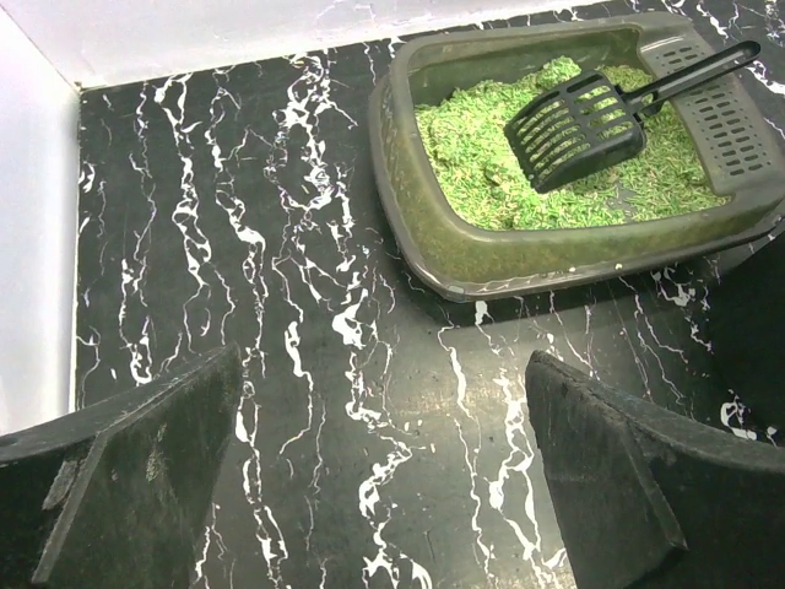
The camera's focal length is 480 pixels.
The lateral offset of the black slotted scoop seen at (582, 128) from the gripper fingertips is 183 mm to the right.
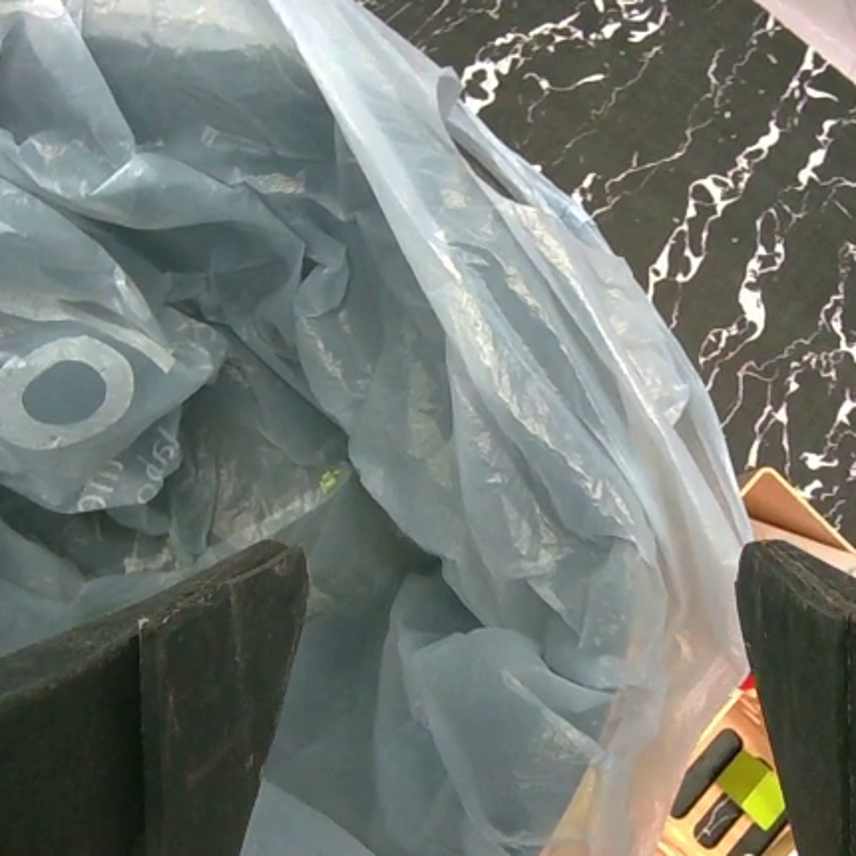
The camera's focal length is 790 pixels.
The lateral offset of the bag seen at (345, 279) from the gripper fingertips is 50 mm to the left.
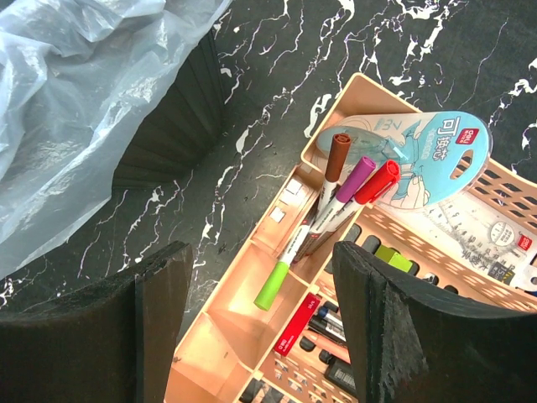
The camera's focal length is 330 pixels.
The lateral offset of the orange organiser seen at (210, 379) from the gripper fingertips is 53 mm to the left.
